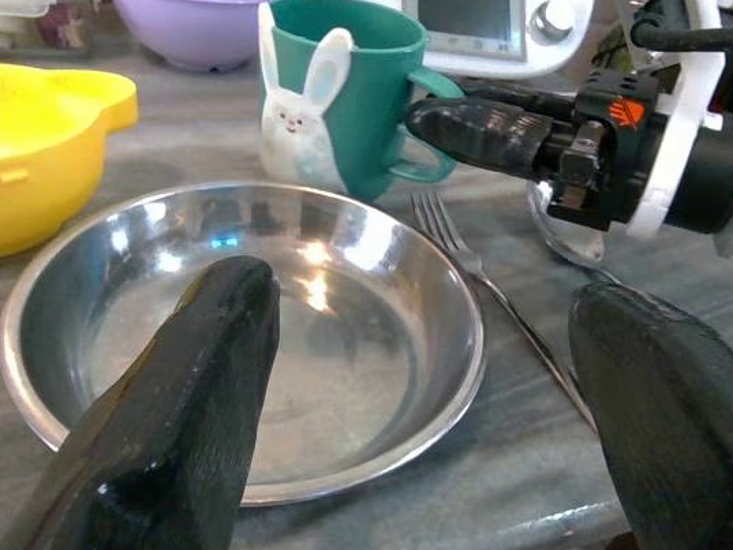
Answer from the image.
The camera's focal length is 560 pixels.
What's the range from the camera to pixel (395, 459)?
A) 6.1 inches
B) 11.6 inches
A
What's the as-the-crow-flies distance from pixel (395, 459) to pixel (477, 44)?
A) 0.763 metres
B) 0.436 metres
B
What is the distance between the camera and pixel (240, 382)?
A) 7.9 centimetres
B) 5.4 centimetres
A
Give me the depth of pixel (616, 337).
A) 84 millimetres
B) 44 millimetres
A
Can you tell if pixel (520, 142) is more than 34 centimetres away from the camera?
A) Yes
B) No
B
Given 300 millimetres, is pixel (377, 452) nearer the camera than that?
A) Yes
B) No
A
